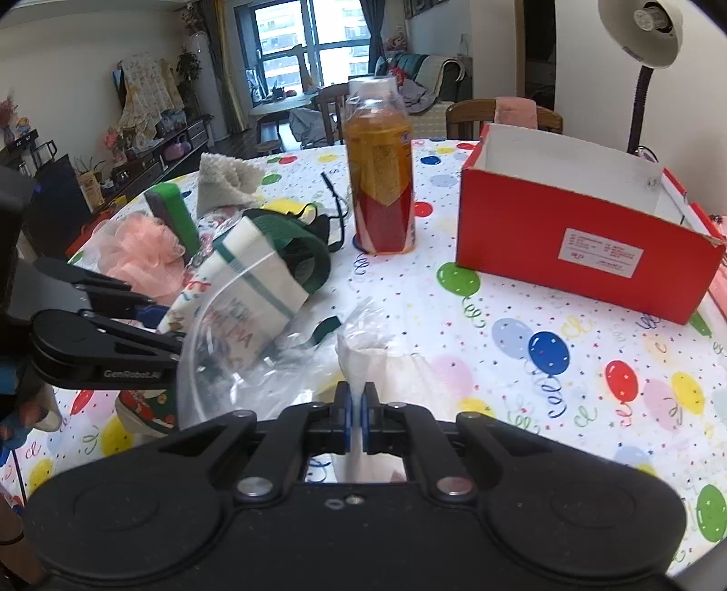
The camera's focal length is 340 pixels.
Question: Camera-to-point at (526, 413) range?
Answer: The picture puts the point at (526, 413) at a depth of 21.2 cm.

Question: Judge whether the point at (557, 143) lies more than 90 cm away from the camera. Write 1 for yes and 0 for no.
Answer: 0

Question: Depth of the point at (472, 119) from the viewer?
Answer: The distance from the camera to the point at (472, 119) is 95.9 cm.

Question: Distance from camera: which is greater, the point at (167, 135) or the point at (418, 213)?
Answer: Between the point at (167, 135) and the point at (418, 213), the more distant from the lens is the point at (167, 135).

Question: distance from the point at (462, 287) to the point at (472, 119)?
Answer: The real-world distance between the point at (462, 287) and the point at (472, 119) is approximately 93.4 cm.

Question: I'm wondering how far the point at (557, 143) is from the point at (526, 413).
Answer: The distance of the point at (526, 413) from the point at (557, 143) is about 36.4 cm.

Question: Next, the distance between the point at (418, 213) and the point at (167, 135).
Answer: The point at (167, 135) lies at a distance from the point at (418, 213) of about 394.5 cm.

